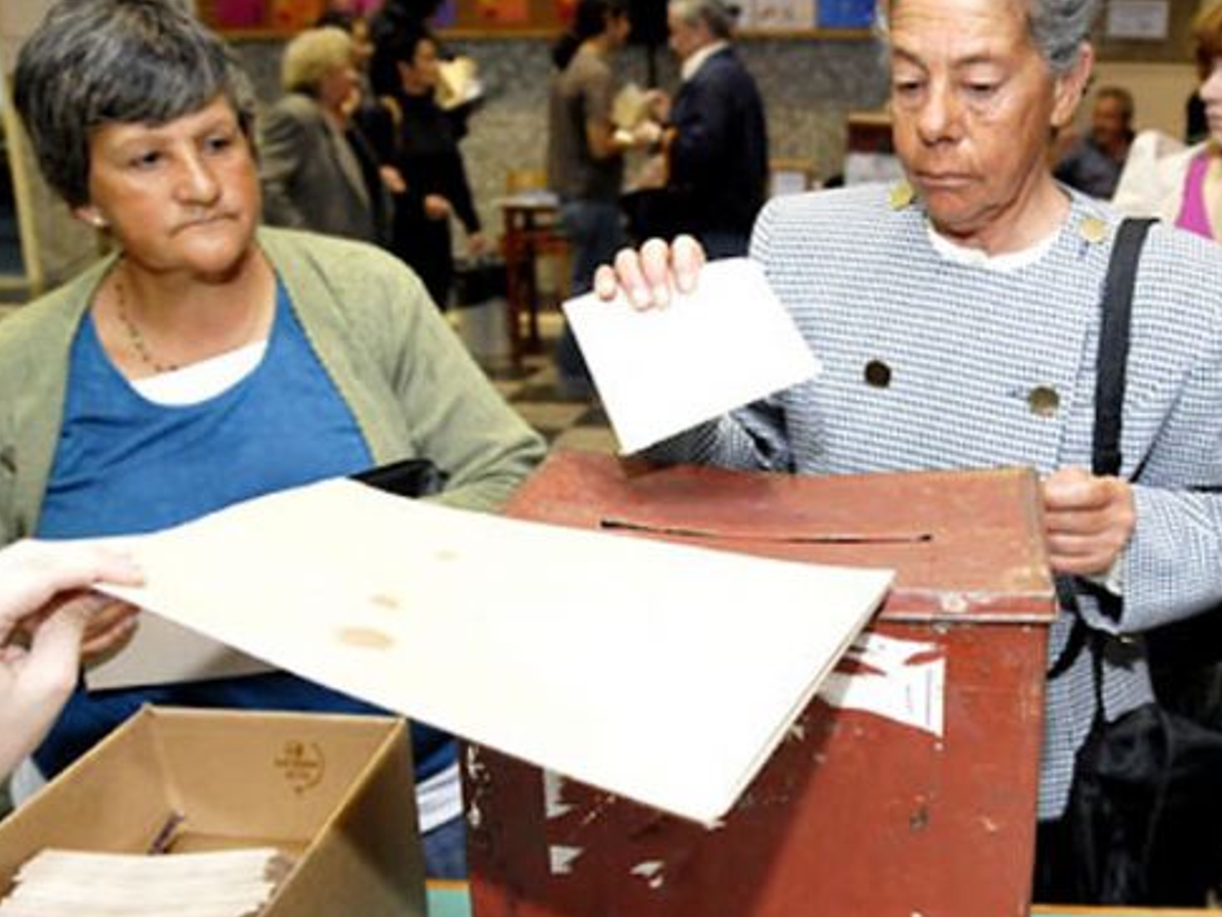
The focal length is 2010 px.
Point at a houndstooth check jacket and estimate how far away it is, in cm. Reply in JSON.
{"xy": [991, 389], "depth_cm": 176.2}
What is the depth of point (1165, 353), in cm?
173.4
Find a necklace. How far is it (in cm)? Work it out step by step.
Location: (137, 333)
Edge pixels: (114, 280), (157, 371)
Size in the image = sqrt((157 - 114)**2 + (371 - 280)**2) = 101 px
Physical size ~ 10.2 cm
Depth = focal length * physical size / size in the image = 2010 * 10.2 / 101 = 203.0 cm
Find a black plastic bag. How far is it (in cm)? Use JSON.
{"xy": [1177, 789], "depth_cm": 195.8}
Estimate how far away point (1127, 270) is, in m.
1.75
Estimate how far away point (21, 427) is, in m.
1.96
